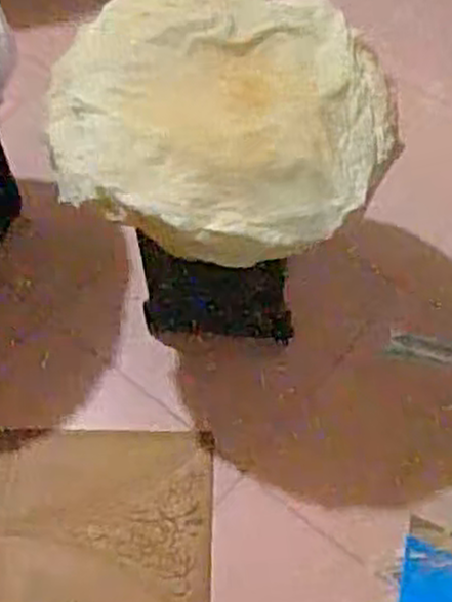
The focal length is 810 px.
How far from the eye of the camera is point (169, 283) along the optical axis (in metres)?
1.49

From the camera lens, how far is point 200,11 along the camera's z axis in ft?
4.01

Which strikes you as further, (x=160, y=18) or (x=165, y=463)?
(x=165, y=463)

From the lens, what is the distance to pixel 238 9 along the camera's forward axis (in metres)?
1.22

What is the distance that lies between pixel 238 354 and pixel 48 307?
0.38m

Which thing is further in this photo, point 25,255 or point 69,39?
point 25,255

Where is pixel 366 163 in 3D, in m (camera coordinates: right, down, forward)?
(0.196, -0.193, 1.135)

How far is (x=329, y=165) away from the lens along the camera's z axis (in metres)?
1.12

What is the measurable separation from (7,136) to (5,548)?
0.73m

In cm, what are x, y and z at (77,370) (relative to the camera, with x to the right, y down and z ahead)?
(-28.7, 13.3, 157.2)

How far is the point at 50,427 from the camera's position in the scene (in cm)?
148.0

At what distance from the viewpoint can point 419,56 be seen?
1446 mm

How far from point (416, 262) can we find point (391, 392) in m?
0.23

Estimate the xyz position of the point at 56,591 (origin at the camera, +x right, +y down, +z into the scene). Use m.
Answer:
(-0.271, 0.465, 1.318)

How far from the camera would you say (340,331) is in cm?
146.1

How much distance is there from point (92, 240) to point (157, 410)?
34.4cm

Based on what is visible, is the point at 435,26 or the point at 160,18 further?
the point at 435,26

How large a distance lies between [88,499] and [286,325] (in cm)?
46.0

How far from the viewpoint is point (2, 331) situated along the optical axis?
1583mm

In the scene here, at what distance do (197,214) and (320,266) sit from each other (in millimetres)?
436

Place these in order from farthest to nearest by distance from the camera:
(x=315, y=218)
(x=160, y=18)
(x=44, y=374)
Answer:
(x=44, y=374)
(x=160, y=18)
(x=315, y=218)

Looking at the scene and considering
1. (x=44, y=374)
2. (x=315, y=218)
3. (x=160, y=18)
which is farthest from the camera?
(x=44, y=374)

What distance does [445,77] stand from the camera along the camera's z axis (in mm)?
1493
